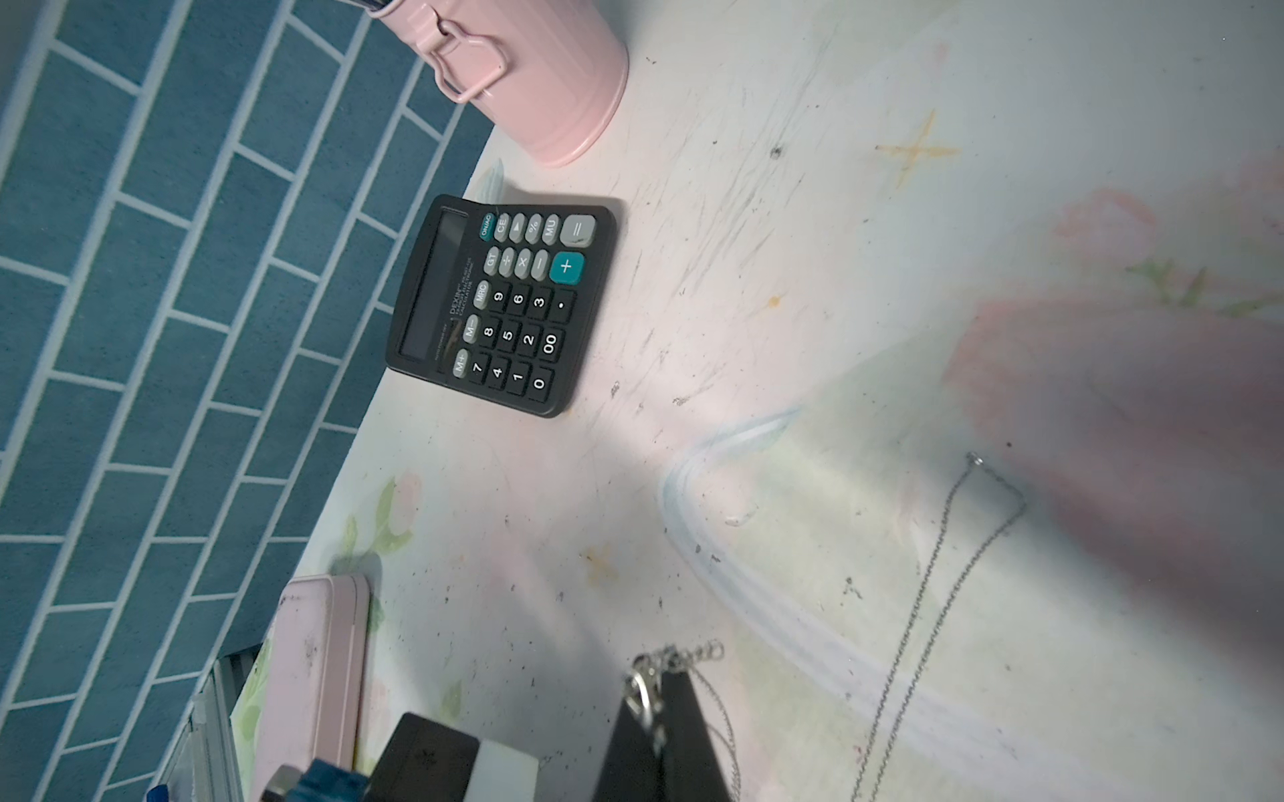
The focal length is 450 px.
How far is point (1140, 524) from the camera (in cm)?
12.8
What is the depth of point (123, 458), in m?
0.352
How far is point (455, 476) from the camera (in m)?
0.308
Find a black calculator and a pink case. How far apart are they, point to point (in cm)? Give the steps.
Black calculator: pixel (505, 271), depth ≈ 28.0 cm
Pink case: pixel (532, 59), depth ≈ 24.3 cm
Difference across the image ≈ 9.9 cm
Depth difference = 28.0 - 24.3 = 3.7 cm
Total distance = √(difference across the image² + depth difference²) = √(9.9² + 3.7²) = 10.6 cm
